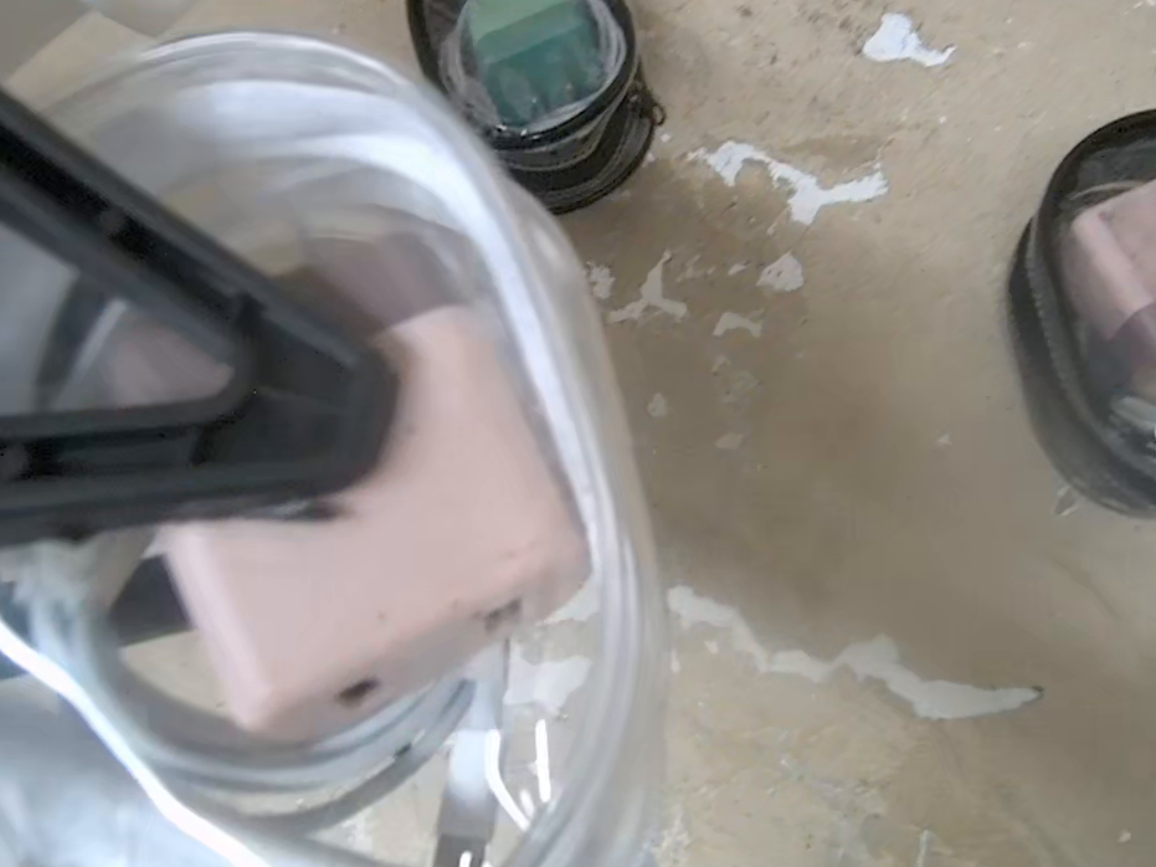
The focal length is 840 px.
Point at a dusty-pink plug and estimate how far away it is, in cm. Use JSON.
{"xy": [1151, 287], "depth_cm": 22.5}
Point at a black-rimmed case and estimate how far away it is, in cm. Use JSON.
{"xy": [582, 172], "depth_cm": 28.9}
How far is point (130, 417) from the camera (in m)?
0.079
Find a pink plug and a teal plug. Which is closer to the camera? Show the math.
Pink plug: at (390, 573), depth: about 8.8 cm
Teal plug: at (527, 35), depth: about 29.1 cm
Depths: 8.8 < 29.1
Closer to the camera: pink plug
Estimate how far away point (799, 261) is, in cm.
28.3
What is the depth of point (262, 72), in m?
0.103
